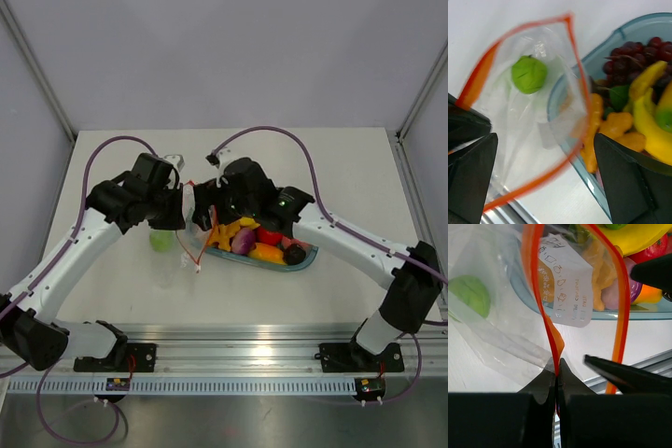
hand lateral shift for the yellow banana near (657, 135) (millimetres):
right by 141
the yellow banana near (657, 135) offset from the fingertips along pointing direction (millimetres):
44
